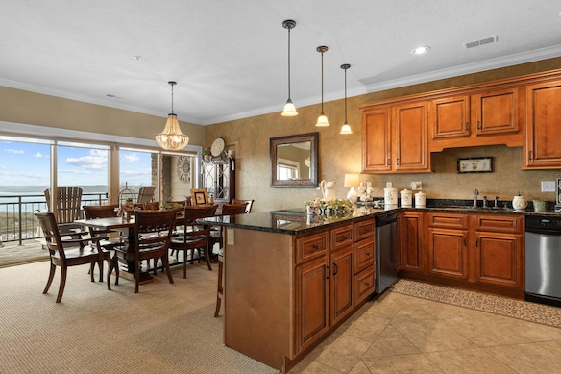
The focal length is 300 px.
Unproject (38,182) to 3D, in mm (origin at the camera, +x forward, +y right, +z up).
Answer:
(5416, -4375, 88)

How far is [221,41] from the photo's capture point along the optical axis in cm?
329

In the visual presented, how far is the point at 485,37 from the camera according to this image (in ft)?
10.5

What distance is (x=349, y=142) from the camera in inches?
198

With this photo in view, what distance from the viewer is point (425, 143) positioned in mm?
3989

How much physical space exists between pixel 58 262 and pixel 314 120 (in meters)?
4.29

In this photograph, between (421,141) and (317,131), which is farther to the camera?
(317,131)

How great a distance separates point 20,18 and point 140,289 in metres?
3.00

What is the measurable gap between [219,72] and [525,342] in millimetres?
4406

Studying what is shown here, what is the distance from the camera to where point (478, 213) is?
339 centimetres

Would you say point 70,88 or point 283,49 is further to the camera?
point 70,88

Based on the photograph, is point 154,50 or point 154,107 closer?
point 154,50

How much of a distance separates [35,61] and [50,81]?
81cm

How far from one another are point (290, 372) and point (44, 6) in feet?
11.8

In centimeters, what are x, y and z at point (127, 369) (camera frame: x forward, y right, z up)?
(202, -103, -122)

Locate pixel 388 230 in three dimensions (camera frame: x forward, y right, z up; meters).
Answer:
(3.43, 1.24, -0.50)

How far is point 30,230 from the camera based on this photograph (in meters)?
6.18

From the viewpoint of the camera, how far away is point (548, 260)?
9.91ft

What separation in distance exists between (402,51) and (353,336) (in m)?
3.16

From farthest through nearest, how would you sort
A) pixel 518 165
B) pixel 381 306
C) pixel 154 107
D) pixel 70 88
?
pixel 154 107 → pixel 70 88 → pixel 518 165 → pixel 381 306

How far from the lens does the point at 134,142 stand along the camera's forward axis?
5958 mm

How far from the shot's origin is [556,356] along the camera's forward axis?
2.17 m

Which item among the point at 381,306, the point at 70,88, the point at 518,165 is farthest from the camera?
the point at 70,88
